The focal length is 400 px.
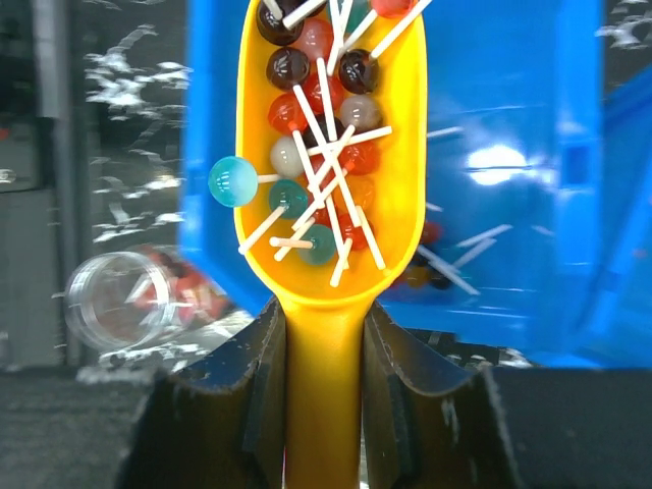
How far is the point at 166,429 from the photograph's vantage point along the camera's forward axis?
0.044m

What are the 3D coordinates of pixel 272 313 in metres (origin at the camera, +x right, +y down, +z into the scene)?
(-0.017, 0.019, 0.121)

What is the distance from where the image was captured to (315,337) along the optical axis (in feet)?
0.377

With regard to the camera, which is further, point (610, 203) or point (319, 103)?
point (610, 203)

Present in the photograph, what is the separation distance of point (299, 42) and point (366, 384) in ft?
0.367

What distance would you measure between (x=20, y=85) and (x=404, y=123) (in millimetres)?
438

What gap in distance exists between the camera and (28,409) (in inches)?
1.27

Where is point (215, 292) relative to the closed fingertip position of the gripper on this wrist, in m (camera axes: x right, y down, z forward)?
(-0.093, 0.017, 0.180)

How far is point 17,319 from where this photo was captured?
1.281ft

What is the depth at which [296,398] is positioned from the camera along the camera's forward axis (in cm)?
11.5

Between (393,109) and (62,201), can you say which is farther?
(62,201)

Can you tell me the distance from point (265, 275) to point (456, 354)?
275 mm

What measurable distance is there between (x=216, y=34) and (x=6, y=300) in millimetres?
376

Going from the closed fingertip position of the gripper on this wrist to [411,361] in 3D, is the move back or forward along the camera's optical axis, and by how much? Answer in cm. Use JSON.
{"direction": "back", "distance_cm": 6.5}

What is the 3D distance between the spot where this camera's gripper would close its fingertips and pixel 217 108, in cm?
10.2

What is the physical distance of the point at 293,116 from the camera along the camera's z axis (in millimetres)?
133

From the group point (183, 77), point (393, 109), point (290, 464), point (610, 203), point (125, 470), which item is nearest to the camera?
point (125, 470)

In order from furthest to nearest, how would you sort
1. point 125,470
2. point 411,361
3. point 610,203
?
point 610,203 > point 411,361 > point 125,470

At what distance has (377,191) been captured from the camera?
0.470 ft

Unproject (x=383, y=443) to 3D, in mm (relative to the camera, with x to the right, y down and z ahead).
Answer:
(11, 39, 79)

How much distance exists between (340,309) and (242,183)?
4.6 cm

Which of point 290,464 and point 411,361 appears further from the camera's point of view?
point 290,464

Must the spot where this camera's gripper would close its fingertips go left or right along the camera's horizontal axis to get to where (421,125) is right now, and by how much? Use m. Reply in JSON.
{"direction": "right", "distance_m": 0.030}

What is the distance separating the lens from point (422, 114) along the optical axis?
12.1 cm

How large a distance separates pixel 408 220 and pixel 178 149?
0.315 meters

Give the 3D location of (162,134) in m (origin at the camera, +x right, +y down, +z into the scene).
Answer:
(-0.161, -0.109, 0.381)

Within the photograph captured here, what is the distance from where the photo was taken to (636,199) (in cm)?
23.0
